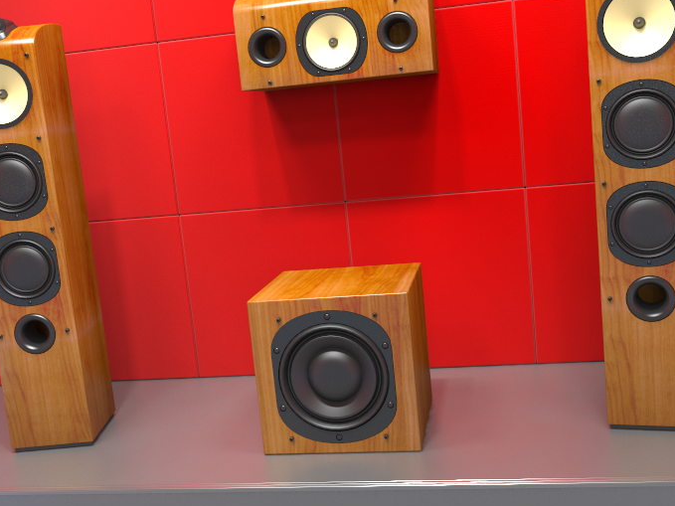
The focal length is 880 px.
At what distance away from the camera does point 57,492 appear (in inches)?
75.5

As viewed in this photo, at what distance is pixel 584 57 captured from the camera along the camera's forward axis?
7.62 feet

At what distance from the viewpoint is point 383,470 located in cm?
186

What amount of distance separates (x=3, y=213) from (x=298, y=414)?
85 cm

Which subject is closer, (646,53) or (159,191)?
(646,53)

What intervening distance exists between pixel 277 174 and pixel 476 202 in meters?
0.57

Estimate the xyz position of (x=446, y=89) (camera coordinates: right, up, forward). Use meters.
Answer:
(0.30, 0.44, 2.40)

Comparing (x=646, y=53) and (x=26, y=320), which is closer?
(x=646, y=53)

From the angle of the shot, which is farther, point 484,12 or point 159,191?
point 159,191

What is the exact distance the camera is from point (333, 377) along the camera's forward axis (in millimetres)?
1946

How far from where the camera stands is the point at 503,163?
2.41 m

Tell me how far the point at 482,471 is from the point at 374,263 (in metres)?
0.84

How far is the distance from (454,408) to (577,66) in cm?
95

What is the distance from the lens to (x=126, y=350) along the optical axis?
2702 millimetres

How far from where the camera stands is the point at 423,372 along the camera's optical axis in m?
2.12

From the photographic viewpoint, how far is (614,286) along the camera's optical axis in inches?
75.1

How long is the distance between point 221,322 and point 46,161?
2.57 feet

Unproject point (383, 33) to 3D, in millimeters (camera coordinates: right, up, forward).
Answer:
(113, 543, 2177)

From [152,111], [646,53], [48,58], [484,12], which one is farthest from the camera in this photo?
[152,111]

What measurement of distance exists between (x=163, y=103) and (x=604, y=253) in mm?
1329

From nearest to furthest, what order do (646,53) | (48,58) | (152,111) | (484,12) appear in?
(646,53) < (48,58) < (484,12) < (152,111)

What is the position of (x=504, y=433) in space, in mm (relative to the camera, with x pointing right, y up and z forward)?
(378, -409, 2002)

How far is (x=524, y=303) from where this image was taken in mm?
2465
